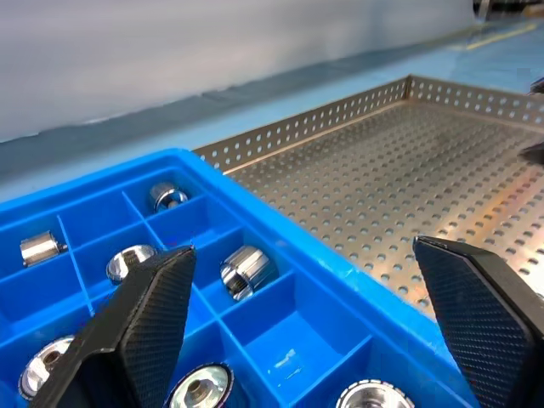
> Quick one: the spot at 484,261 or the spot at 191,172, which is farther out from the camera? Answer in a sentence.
Of the two, the spot at 191,172 and the spot at 484,261, the farther is the spot at 191,172.
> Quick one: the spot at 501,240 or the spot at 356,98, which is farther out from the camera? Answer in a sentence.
Of the two, the spot at 356,98 and the spot at 501,240, the farther is the spot at 356,98.
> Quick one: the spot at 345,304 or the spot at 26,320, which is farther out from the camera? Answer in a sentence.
Of the two, the spot at 26,320 and the spot at 345,304, the farther is the spot at 26,320.
